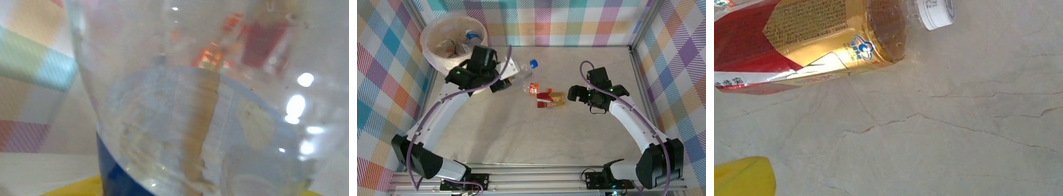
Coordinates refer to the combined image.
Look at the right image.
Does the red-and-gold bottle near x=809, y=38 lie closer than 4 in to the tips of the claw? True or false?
false
